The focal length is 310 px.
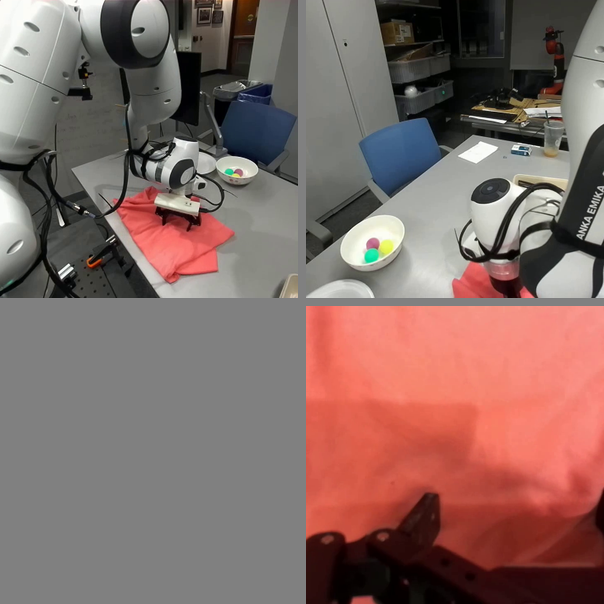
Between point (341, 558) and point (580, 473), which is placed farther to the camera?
point (580, 473)

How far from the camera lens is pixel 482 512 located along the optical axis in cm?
15.3

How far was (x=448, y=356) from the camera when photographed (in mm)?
140

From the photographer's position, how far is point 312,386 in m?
0.14

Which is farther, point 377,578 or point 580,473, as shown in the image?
point 580,473

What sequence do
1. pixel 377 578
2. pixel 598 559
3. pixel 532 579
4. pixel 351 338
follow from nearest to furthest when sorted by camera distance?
pixel 532 579, pixel 377 578, pixel 351 338, pixel 598 559

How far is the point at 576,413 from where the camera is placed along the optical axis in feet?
0.48

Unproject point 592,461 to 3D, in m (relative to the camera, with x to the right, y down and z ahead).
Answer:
(0.067, 0.003, 0.150)

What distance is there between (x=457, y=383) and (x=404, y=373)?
25mm

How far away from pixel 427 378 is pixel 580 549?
115 mm

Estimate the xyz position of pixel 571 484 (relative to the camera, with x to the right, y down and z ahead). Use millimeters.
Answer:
(58, 14, 152)

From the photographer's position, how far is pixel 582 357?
0.473 feet

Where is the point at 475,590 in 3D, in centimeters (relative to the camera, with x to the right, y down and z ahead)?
(0.5, 3.5, 7.8)

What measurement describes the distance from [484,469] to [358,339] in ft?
0.27

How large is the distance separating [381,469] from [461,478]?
0.04 metres

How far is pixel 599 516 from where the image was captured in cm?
15.4

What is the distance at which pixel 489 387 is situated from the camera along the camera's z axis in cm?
14.4

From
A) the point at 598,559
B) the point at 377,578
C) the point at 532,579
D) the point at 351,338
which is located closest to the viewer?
the point at 532,579

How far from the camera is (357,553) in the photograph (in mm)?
99

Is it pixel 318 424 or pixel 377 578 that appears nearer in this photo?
pixel 377 578

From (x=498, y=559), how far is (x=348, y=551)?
0.08 m

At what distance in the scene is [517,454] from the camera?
0.15 m

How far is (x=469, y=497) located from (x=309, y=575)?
81mm
